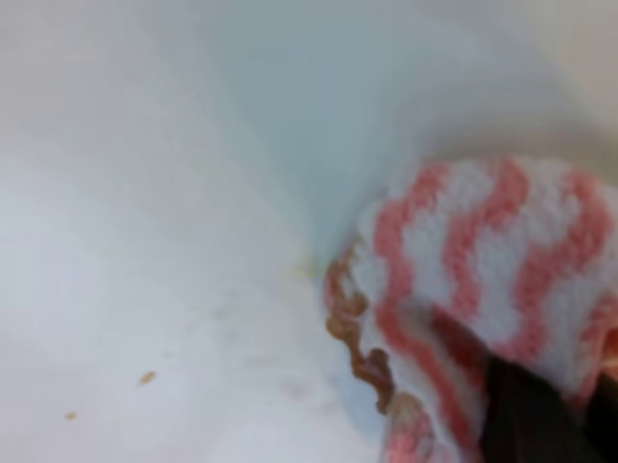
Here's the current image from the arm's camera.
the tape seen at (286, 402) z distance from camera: Not in frame
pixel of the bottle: No bottle in view
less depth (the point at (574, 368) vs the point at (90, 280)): The point at (574, 368)
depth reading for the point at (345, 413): 13.3 centimeters
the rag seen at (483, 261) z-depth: 11.7 centimeters
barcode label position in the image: Not in this picture
